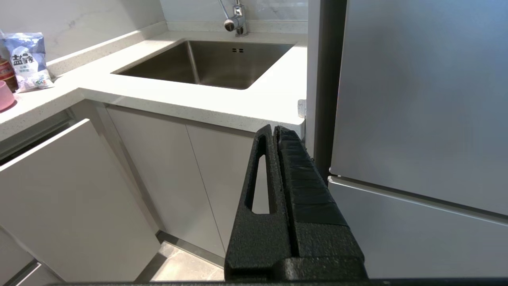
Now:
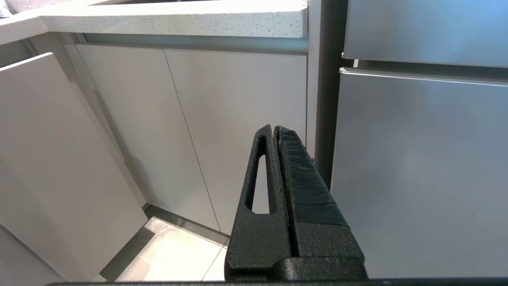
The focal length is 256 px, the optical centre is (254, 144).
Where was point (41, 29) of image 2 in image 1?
[79, 98]
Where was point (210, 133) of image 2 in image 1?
[222, 187]
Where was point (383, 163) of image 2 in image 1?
[359, 240]
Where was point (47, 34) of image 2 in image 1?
[83, 100]
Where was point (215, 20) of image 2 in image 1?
[231, 118]
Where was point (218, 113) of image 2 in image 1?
[229, 174]
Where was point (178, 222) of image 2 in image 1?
[188, 248]
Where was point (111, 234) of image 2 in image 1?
[130, 262]
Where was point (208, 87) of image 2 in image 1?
[222, 156]
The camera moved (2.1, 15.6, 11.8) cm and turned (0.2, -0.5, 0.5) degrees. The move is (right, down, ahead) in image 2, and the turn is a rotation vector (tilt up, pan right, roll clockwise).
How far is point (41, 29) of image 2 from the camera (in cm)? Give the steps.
Match in image 1: (79, 98)
Lens distortion: small
With the camera's turn undone = (79, 98) rotated by (-0.2, 0.5, -0.5) degrees = (82, 101)
Disparity in y = 101 - 29 = 72 px
Pixels from centre = 101 - 144 = -43 px
Depth = (focal length × move down - pixels from centre × move ahead) / disparity = (256 × 15.6 - (-43) × 11.8) / 72 = (3993.6 - (-507.4)) / 72 = 4501 / 72 = 62.5 cm
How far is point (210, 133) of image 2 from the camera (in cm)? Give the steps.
Match in image 1: (222, 187)
Lens distortion: small
With the camera's turn undone = (222, 187) rotated by (-0.2, 0.5, -0.5) degrees = (225, 188)
Disparity in y = 188 - 133 = 55 px
Pixels from centre = 188 - 144 = 44 px
Depth = (focal length × move down - pixels from centre × move ahead) / disparity = (256 × 15.6 - 44 × 11.8) / 55 = (3993.6 - 519.2) / 55 = 3474.4 / 55 = 63.2 cm
